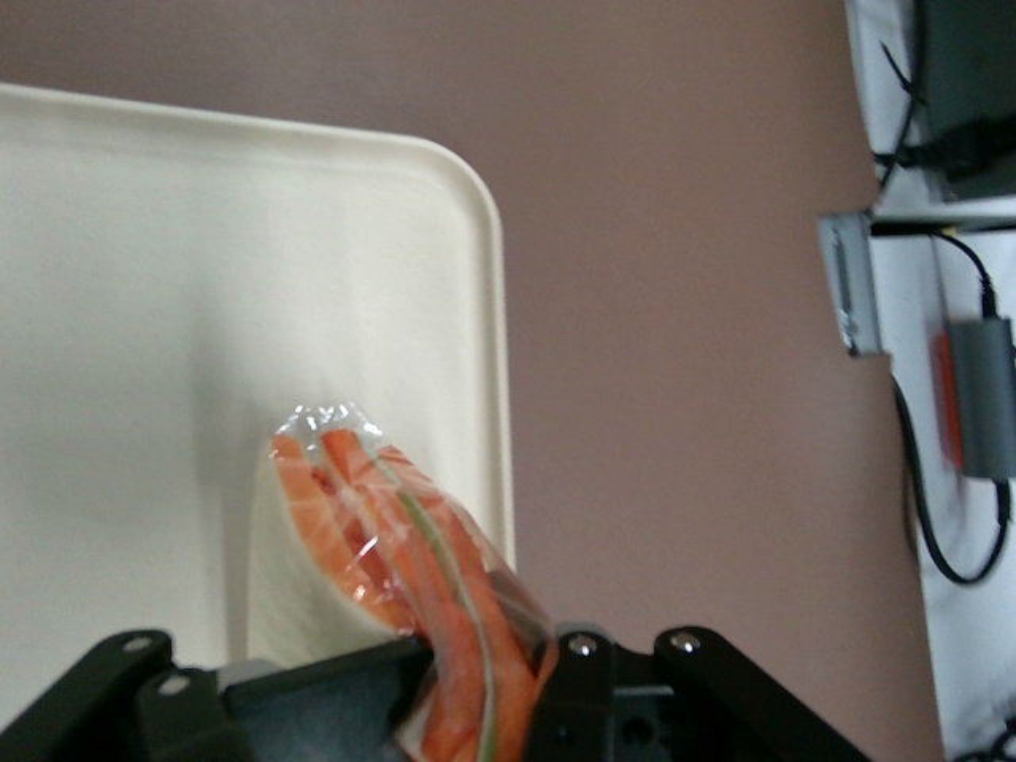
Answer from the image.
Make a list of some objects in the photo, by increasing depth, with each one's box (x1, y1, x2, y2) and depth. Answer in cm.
1. white plastic tray: [0, 86, 514, 725]; 20.4 cm
2. gray power adapter: [945, 318, 1016, 483]; 35.0 cm

